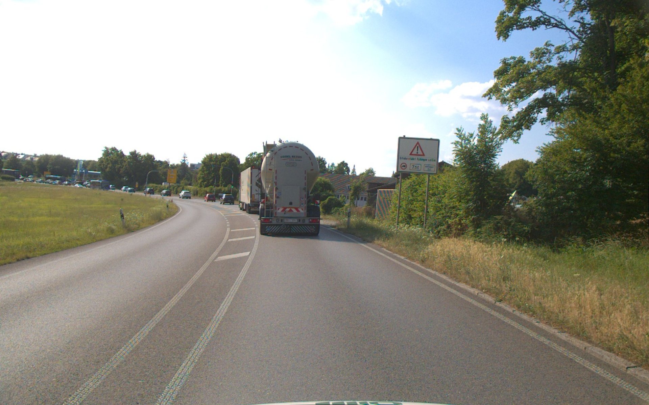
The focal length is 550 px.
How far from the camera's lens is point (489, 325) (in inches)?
270

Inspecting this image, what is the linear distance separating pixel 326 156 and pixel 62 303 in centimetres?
1588

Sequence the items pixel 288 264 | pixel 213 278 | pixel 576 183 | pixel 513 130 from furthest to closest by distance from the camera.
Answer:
pixel 513 130 > pixel 576 183 > pixel 288 264 > pixel 213 278

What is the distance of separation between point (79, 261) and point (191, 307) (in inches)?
281

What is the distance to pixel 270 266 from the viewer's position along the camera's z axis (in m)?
12.4

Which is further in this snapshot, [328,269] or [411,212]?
[411,212]

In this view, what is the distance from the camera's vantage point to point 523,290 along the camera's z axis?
8.14 m

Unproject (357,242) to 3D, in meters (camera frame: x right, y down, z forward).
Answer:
(1.00, 1.49, 19.84)

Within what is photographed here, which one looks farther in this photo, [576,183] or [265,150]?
[265,150]

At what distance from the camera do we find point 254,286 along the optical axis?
31.8ft

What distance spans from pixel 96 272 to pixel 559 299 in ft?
28.7

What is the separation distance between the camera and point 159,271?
37.5 ft

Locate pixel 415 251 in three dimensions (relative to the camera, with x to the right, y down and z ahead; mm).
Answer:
(2378, 1396, 15198)

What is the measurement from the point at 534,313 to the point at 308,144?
16.5 meters

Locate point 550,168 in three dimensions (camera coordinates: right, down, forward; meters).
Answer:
(7.22, -0.97, 17.84)

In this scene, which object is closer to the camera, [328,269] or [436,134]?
[328,269]

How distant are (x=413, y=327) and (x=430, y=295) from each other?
238cm

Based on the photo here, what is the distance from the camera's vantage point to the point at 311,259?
1409 centimetres

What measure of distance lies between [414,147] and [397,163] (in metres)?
0.92

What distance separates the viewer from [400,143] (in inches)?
790

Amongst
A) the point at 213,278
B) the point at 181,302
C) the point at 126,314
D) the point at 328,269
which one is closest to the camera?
the point at 126,314

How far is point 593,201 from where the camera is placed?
16956mm

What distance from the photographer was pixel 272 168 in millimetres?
22423
